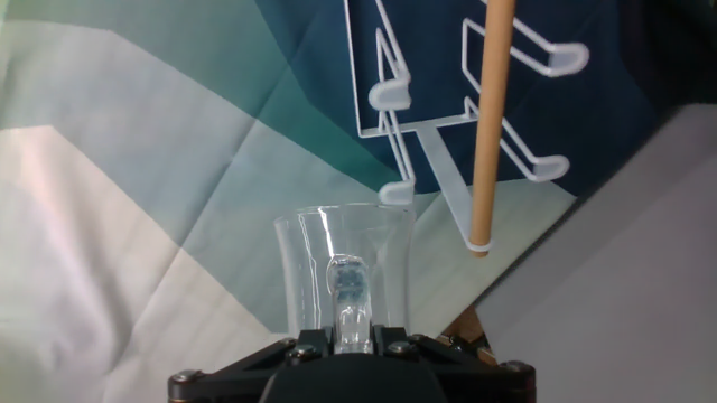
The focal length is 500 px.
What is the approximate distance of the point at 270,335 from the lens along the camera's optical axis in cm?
66.4

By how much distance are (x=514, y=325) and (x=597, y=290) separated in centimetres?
12.7

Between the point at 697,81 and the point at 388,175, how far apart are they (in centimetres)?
32.7

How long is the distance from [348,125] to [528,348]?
47.1 centimetres

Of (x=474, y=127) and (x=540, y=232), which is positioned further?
(x=540, y=232)

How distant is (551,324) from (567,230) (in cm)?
17.6

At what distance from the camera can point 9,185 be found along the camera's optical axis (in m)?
0.48

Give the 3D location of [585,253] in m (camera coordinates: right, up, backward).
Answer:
(0.288, -0.073, -0.656)

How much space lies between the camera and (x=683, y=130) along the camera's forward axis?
561 millimetres

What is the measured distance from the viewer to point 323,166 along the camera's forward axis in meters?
0.52

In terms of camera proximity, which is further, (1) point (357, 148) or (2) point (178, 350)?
(2) point (178, 350)

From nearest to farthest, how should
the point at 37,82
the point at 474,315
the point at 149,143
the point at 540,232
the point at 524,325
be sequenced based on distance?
the point at 37,82
the point at 149,143
the point at 540,232
the point at 524,325
the point at 474,315

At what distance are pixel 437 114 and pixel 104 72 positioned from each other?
0.30 meters

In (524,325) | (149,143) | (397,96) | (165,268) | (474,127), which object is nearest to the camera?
(397,96)

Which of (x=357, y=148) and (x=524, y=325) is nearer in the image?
(x=357, y=148)

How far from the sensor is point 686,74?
50.9 centimetres

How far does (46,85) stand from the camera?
43.2 cm

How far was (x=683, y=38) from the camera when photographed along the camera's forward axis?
0.48 m

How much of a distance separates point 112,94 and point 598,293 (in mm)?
635

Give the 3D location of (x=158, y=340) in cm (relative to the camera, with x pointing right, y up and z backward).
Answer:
(-25.6, -18.1, -63.9)

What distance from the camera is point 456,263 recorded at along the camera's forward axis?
0.63 metres

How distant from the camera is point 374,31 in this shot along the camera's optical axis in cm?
44.3

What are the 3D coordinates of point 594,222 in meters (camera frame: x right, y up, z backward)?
(0.285, -0.031, -0.624)
